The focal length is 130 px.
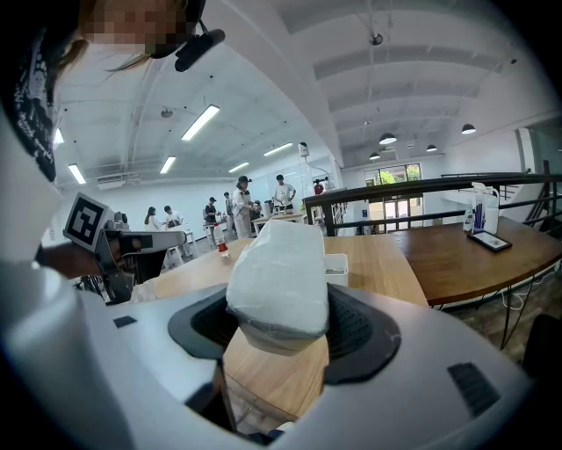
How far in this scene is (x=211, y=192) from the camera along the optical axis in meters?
5.742

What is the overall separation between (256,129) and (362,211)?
5091 mm

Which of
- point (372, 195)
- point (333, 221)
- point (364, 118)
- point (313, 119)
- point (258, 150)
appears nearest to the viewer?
point (372, 195)

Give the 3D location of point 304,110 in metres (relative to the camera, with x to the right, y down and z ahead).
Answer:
(0.305, -1.465, 1.464)

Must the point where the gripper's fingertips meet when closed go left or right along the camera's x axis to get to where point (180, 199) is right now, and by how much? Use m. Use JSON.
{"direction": "left", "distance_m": 4.190}

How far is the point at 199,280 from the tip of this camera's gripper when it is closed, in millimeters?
609

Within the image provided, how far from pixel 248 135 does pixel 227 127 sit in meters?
0.943

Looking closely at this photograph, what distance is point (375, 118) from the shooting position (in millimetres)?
3301

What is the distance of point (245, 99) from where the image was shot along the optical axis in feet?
8.350

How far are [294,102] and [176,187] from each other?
5600mm

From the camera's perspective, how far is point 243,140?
4.494 metres

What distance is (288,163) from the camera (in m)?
5.292

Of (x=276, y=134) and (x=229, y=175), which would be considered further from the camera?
(x=229, y=175)

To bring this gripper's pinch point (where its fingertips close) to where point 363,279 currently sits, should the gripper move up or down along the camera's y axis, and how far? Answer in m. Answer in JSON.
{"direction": "down", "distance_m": 0.133}

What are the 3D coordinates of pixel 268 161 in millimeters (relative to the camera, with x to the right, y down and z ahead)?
(-583, -2597, 5577)

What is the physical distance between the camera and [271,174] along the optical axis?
5.653 metres

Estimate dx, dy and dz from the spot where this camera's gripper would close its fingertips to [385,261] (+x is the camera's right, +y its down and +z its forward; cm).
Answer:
(39.1, 10.0, 29.5)

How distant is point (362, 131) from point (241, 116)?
444.2cm

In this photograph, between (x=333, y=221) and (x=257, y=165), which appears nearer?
(x=333, y=221)

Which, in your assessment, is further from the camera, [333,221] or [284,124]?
[284,124]

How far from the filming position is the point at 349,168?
5577 mm

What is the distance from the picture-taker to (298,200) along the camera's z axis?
5.391 metres

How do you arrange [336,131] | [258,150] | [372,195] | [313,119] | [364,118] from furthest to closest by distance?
[258,150] > [336,131] > [364,118] > [313,119] > [372,195]

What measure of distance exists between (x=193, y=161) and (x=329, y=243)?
251.93 inches

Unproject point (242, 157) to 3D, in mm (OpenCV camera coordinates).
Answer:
(-1795, -2889, 5712)

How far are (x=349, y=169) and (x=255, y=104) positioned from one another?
481.3 centimetres

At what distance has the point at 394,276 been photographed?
0.316m
